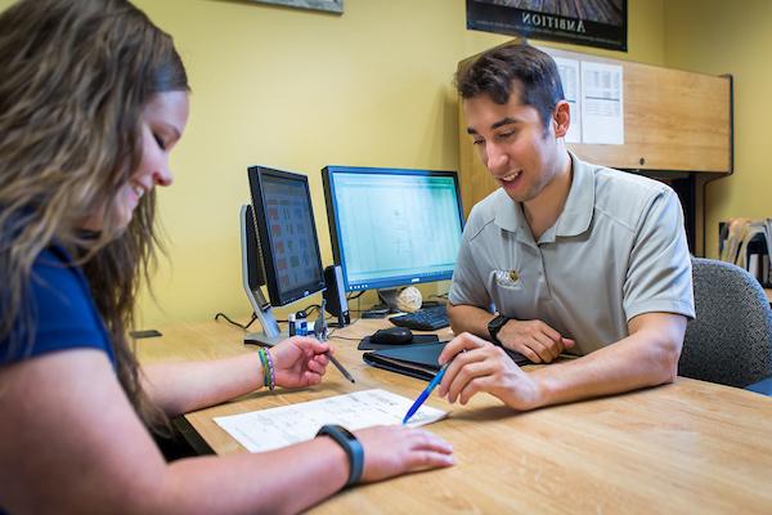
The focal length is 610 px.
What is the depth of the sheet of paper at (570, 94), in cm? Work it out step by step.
Edges: (566, 57), (578, 143)
Physical size ≈ 34.5 cm
Size in pixels = √((578 - 566)² + (143 - 57)²) = 87 px
Depth = focal length × physical size / size in pixels = 610 × 34.5 / 87 = 241.9 cm
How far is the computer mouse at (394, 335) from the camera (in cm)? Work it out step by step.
Edges: (369, 337), (413, 337)
Physical size ≈ 10.6 cm
Size in pixels = 413 - 369 = 44 px
Depth = focal length × physical size / size in pixels = 610 × 10.6 / 44 = 147.0 cm
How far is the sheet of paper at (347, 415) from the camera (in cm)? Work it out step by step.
Edges: (236, 441), (440, 409)
Physical size ≈ 31.3 cm
Size in pixels = √((440 - 236)² + (441 - 409)²) = 206 px
Depth = focal length × physical size / size in pixels = 610 × 31.3 / 206 = 92.7 cm
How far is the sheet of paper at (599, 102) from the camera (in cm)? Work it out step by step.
Edges: (601, 62), (602, 144)
Physical size ≈ 33.8 cm
Size in pixels = √((602 - 601)² + (144 - 62)²) = 82 px
Depth = focal length × physical size / size in pixels = 610 × 33.8 / 82 = 251.4 cm
